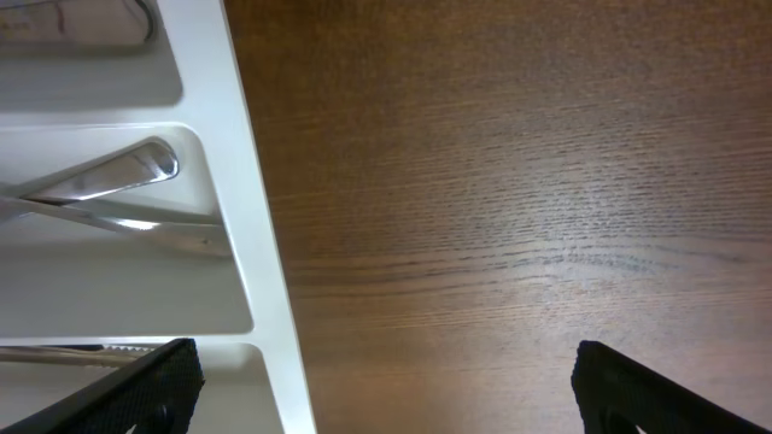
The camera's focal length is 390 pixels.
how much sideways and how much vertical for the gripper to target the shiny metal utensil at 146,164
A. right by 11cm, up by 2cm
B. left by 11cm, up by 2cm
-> B
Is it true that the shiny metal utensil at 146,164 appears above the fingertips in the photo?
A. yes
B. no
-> A
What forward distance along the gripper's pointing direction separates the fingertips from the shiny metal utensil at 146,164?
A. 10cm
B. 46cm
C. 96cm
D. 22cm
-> A
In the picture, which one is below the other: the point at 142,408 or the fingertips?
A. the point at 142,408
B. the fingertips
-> A
